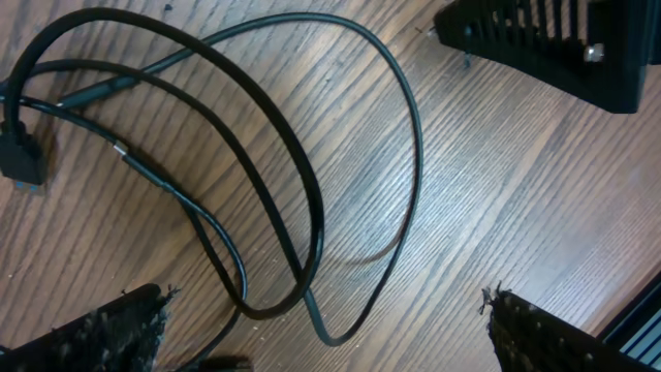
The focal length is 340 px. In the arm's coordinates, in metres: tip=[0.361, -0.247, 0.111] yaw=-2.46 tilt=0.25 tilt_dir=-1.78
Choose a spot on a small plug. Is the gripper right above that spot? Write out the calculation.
Small plug: at (21, 164)
Where the gripper would land: (292, 186)
Error right in the image ≈ -0.134 m
Error up in the image ≈ 0.021 m
Image right, in the arm's axes = (cos(yaw), sin(yaw)) = (cos(-2.46), sin(-2.46)) = (-0.777, -0.630)
Image up, in the arm's axes = (-sin(yaw), cos(yaw)) = (0.630, -0.777)
Move = error right · image right + error up · image up = -0.134 · (-0.777, -0.630) + 0.021 · (0.630, -0.777) = (0.117, 0.068) m
Target = tip + move = (0.361, -0.247) + (0.117, 0.068) = (0.478, -0.179) m
Length of the move = √(0.117² + 0.068²) = 0.135 m
Lined up (within 0.02 m)? 0.135 ≥ 0.02, so no
